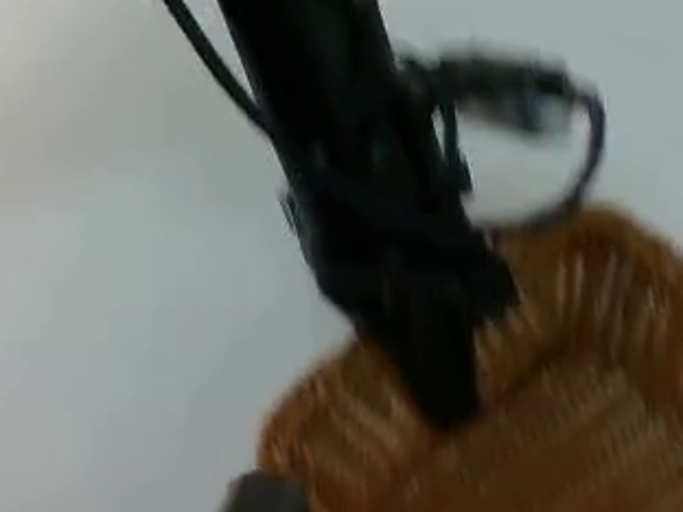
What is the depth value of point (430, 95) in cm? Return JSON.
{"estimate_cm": 52.5}
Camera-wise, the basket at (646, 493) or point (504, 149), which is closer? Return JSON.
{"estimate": "basket at (646, 493)"}
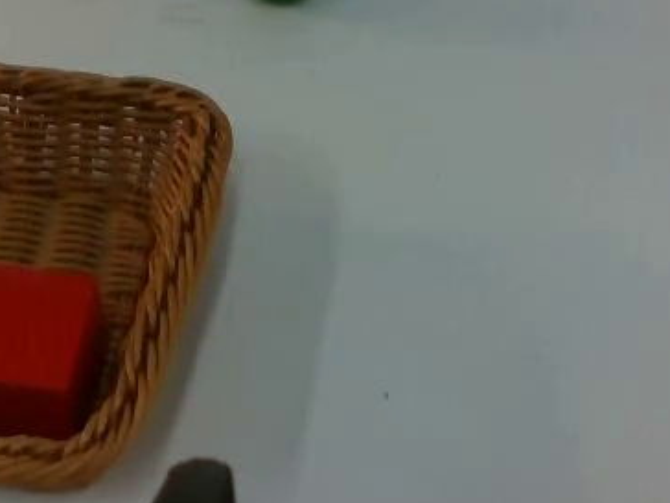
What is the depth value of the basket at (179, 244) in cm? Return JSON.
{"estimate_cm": 42.5}
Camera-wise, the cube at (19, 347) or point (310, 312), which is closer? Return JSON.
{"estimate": "cube at (19, 347)"}
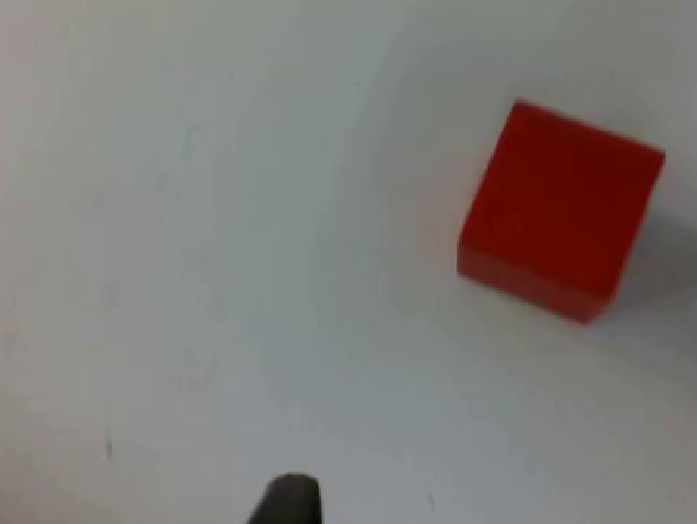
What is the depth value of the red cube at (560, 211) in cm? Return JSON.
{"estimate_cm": 26.3}
